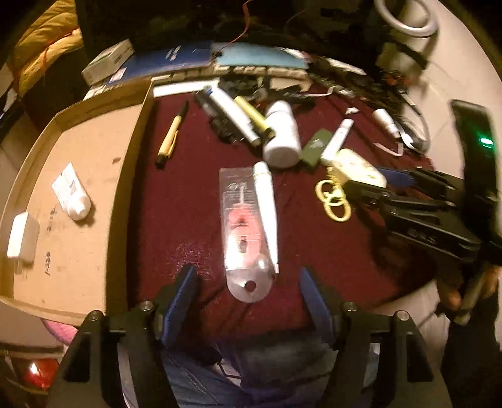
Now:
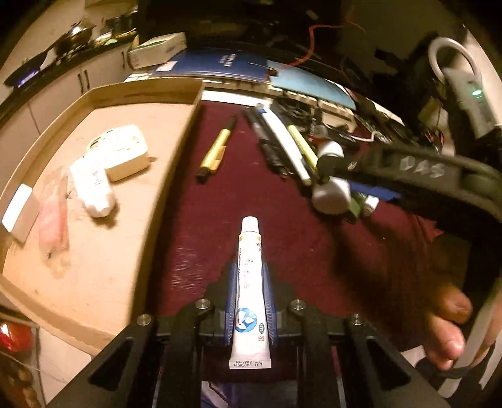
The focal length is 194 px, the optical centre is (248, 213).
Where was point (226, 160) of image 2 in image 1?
[180, 143]
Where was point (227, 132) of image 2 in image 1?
[179, 118]
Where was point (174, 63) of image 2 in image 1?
[124, 70]
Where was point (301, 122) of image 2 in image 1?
[249, 92]
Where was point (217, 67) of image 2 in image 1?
[164, 62]
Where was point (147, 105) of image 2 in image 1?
[107, 115]
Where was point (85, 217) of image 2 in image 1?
[71, 223]
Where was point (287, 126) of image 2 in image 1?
[234, 99]
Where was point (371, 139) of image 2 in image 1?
[328, 93]
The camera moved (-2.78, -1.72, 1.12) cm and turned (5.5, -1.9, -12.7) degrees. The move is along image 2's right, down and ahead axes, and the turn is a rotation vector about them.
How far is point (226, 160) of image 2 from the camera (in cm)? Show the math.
Same point in image 1: (180, 143)
Lens distortion: too large to triangulate
Depth by eye ≈ 18.4 cm
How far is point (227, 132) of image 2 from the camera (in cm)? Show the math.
Same point in image 1: (179, 118)
Lens distortion: too large to triangulate
Depth by eye ≈ 20.2 cm
